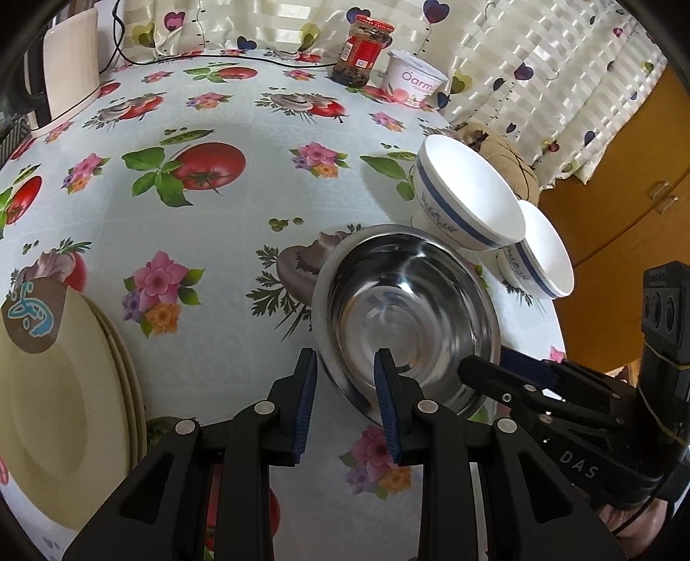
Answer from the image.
**From where this photo was taken, how far away is the steel bowl @ (410, 311)? No need to be exact. Answer in a sentence.**
The distance from the camera to the steel bowl @ (410, 311) is 178 millimetres.

**depth check: the spot at pixel (390, 211) vs the spot at pixel (359, 445), which is farther
Answer in a sentence.**
Of the spot at pixel (390, 211) and the spot at pixel (359, 445), the one sitting further away is the spot at pixel (390, 211).

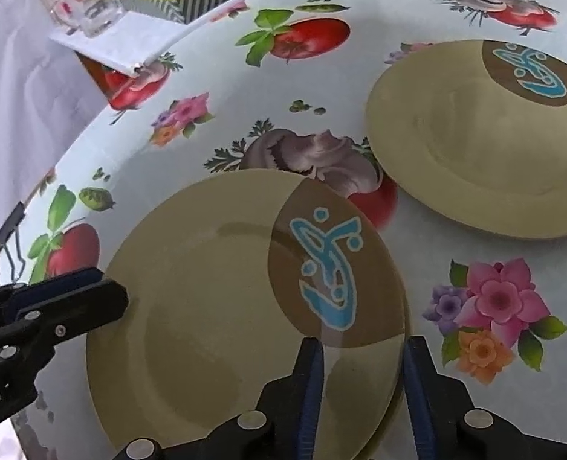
**From where this photo was taken, how far away is the spot at pixel (129, 124)? No need to be exact. Answer in a sentence.**
The distance from the camera to the spot at pixel (129, 124) is 292 millimetres.

**depth check: the spot at pixel (543, 152) vs the spot at pixel (472, 383), which is farther
Answer in a sentence.**
Of the spot at pixel (543, 152) and the spot at pixel (472, 383), the one sitting further away is the spot at pixel (543, 152).

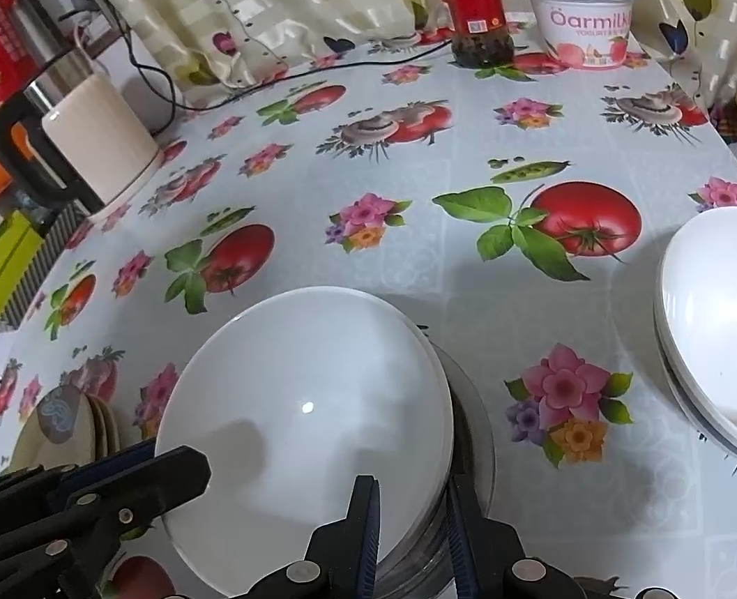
**From where this photo was taken, how far away is the large white ceramic bowl @ (308, 434)? No need to be exact. Answer in a sentence.**
The distance from the camera to the large white ceramic bowl @ (308, 434) is 175 millimetres.

**depth check: the spot at pixel (622, 315) vs the spot at pixel (187, 185), which is farther
Answer in a sentence.**
Of the spot at pixel (622, 315) and the spot at pixel (187, 185), the one sitting further away is the spot at pixel (187, 185).

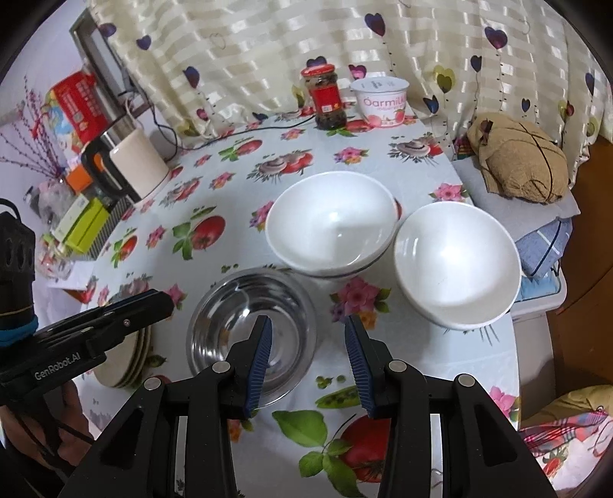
**From where this photo was taken, how far away is the spot at pixel (112, 260)? No need to be exact. Answer in a sentence.**
The distance from the camera to the spot at pixel (112, 260) is 405 millimetres.

**depth check: the single white bowl @ (456, 264) vs the steel bowl @ (220, 325), which is farther
Answer in a sentence.**
Of the single white bowl @ (456, 264) and the steel bowl @ (220, 325), the one sitting further away is the steel bowl.

